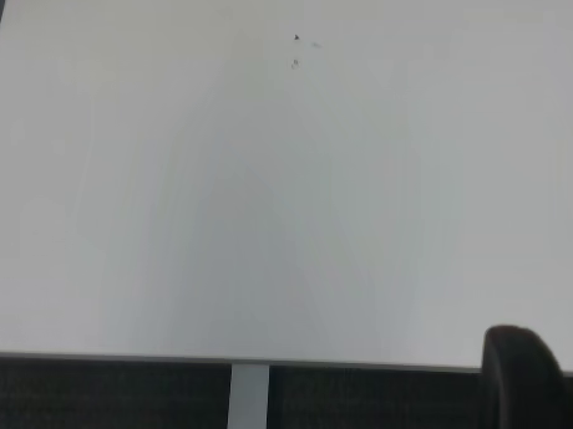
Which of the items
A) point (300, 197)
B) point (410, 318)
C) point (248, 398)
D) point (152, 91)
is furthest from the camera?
point (248, 398)

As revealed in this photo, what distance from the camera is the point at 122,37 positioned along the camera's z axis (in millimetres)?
568

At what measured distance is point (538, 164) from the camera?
0.512 m

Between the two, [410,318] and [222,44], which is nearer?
[410,318]

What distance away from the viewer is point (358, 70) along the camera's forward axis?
0.547m

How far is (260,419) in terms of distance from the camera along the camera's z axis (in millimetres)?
1289

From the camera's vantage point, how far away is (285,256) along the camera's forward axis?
1.628ft

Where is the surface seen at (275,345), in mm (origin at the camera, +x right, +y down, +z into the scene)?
(-7, 81, 475)

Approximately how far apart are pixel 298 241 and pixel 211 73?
0.145 meters

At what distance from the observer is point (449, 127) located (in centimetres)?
52.6

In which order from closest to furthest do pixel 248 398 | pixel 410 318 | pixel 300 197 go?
1. pixel 410 318
2. pixel 300 197
3. pixel 248 398

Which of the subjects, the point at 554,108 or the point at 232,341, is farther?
the point at 554,108

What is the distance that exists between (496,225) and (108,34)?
31.2 centimetres

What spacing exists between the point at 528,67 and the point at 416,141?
3.96 inches

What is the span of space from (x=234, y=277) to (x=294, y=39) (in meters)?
0.188

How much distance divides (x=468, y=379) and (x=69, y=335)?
0.968 metres

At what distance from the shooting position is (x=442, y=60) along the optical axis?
1.795 feet

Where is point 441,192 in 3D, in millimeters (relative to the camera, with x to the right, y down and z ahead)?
(104, -15, 508)

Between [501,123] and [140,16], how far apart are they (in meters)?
0.276

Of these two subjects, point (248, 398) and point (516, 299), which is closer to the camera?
point (516, 299)

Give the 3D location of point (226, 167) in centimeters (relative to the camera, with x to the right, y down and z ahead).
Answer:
(-4.1, -3.3, 52.3)

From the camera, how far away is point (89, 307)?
1.608 ft

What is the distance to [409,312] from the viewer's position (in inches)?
18.81
